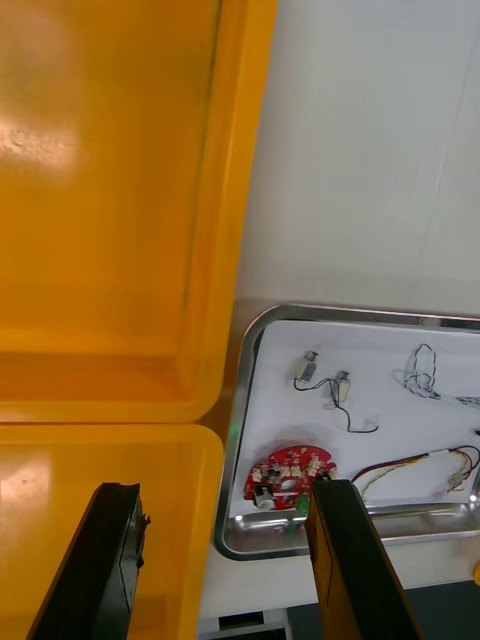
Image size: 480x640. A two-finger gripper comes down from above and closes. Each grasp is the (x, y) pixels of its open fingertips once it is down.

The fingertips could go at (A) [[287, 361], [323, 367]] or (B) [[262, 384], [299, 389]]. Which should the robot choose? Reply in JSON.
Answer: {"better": "A", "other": "misses"}

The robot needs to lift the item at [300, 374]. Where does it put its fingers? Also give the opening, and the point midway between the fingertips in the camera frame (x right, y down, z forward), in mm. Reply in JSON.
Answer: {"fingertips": [[289, 361], [321, 371]], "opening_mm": 34, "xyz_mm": [68, 51, 356]}

